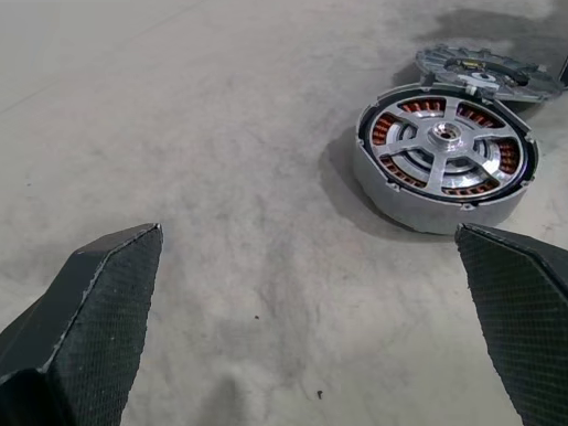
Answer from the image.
Looking at this photo, what's the depth of the spot at pixel x=279, y=8?
Answer:
0.36 m
So which is further, the spot at pixel x=333, y=320 or the spot at pixel x=474, y=278?
Answer:
the spot at pixel x=333, y=320
Who's closer to the camera, the spot at pixel x=261, y=312 or the spot at pixel x=223, y=99?
Answer:
the spot at pixel x=261, y=312
The spot at pixel x=231, y=251 closer than 0.46 m to the lens? Answer yes or no.
Answer:
yes
Give me the depth of the spot at pixel x=85, y=171.
Answer:
0.25 m
Can you measure the spot at pixel x=261, y=312 to the spot at pixel x=231, y=251?
Answer:
0.04 m
